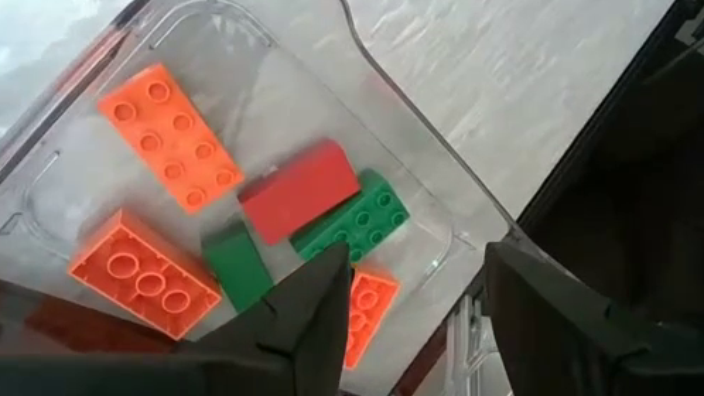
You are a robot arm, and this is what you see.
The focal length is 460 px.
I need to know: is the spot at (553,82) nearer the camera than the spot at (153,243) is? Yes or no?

no

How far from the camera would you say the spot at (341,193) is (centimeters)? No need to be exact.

About 25 cm from the camera.

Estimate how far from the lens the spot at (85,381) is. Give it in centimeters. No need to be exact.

Maybe 4 cm.

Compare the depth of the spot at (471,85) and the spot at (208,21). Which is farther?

The spot at (471,85) is the farther one.

